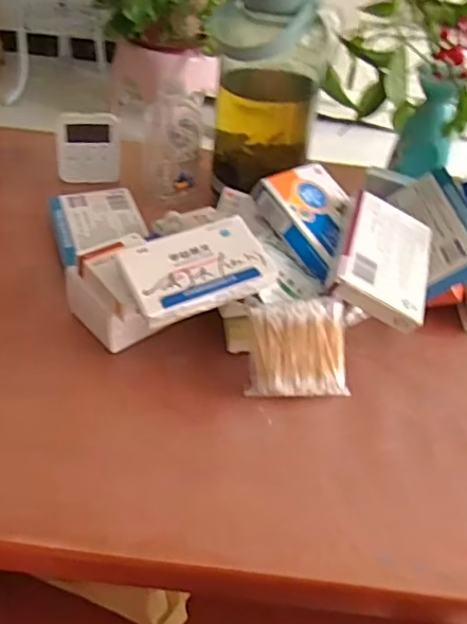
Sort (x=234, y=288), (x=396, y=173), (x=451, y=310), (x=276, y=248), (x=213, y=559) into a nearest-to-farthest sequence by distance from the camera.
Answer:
(x=213, y=559)
(x=234, y=288)
(x=276, y=248)
(x=451, y=310)
(x=396, y=173)

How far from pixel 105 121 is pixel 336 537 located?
1.739 feet

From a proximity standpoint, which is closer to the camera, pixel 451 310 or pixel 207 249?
pixel 207 249

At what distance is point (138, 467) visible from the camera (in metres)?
0.46

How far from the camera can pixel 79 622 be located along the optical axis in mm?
681

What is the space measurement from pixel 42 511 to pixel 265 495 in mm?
156

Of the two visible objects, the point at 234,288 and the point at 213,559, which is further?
the point at 234,288

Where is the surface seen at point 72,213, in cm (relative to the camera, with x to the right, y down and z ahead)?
(-17.2, -10.5, 64.9)

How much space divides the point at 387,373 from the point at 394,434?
2.42 inches

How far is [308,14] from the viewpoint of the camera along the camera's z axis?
1.925 ft

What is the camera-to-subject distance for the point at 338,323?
0.51 meters

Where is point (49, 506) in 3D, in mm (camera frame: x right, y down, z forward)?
(-127, 134, 426)

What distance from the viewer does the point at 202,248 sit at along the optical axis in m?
0.51

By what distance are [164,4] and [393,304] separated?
1.29 m

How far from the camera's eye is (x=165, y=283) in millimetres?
480

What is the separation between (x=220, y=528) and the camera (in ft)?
1.42

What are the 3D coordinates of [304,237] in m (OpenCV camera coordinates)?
(0.062, -0.065, 0.539)

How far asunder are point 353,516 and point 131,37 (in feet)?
4.94

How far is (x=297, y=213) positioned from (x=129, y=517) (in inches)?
11.30

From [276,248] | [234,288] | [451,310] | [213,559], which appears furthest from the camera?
[451,310]

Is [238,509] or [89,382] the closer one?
[238,509]

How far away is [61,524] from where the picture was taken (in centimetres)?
41.8

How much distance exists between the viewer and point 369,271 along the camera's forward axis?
513 millimetres
